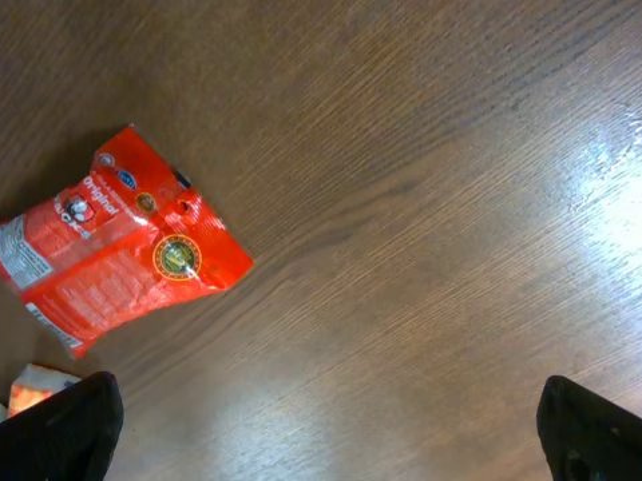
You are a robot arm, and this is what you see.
Which is the far one, the spot at pixel (456, 86) or the spot at pixel (56, 278)?
=> the spot at pixel (56, 278)
How distant is the spot at pixel (209, 199) from the spot at pixel (466, 225)?
=> Roughly 16.1 centimeters in a straight line.
distance camera the spot at pixel (80, 445)
=> Estimated at 8.2 centimeters.
Along the viewing direction, how far away is the spot at pixel (546, 209)?
=> 25.5 centimeters.
Tell me how far into the scene the spot at pixel (534, 257) sits, measured from the camera.
=> It's roughly 26.8 centimeters from the lens.
depth of the spot at pixel (209, 199)
=> The camera is 27.7 centimeters from the spot at pixel (209, 199).
Depth estimate for the spot at pixel (466, 225), please.
=> The camera is 26.5 centimeters from the spot at pixel (466, 225).
How far apart are the spot at pixel (534, 257) and the spot at pixel (80, 445) in real space, point to point?
=> It's about 25.9 centimeters.
